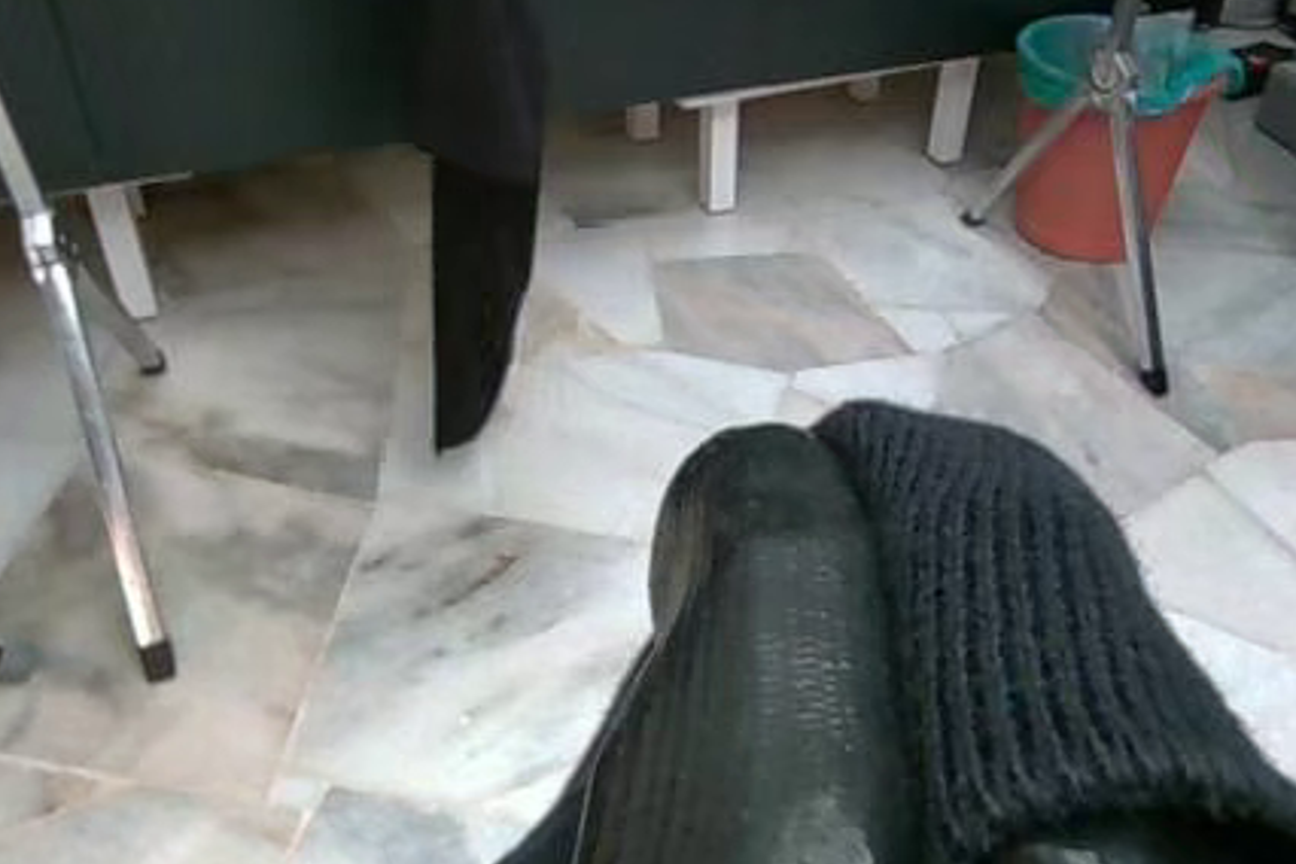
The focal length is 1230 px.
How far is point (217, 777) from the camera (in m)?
0.922
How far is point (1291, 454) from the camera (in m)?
1.256
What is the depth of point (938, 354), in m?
1.363
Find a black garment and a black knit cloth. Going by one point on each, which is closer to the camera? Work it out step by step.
Black garment: pixel (479, 71), depth: about 94.8 cm
Black knit cloth: pixel (959, 488), depth: about 7.4 cm
Comparison: 7.4 < 94.8
Answer: black knit cloth
